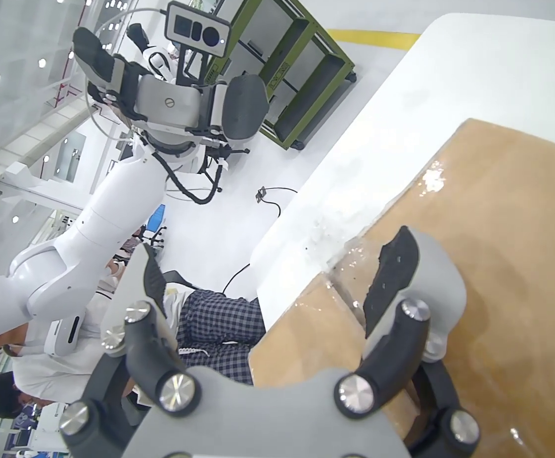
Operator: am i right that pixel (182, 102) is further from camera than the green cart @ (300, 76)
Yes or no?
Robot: No
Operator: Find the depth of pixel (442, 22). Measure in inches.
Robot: Depth: 13.1 inches.
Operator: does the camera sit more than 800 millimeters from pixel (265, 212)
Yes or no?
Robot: Yes
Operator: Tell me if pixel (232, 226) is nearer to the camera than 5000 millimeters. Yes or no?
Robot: Yes
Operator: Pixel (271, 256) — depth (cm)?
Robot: The depth is 52.4 centimeters.
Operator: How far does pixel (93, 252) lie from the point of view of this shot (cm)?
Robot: Approximately 34.8 centimeters.
